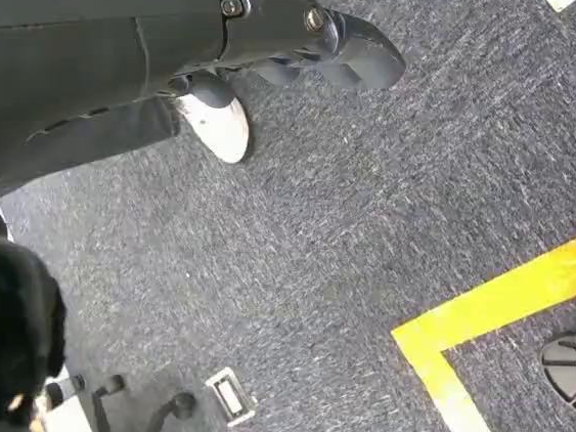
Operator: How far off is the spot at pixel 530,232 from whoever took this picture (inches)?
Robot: 14.6 inches
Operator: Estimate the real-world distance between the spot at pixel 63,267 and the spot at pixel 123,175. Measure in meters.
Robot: 0.241 meters
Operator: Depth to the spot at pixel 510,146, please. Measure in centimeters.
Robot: 37.3 centimeters
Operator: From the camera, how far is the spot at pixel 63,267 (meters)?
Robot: 0.762 meters
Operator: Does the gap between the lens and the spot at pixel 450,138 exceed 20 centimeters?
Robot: yes
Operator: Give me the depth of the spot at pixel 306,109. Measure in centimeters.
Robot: 47.0 centimeters
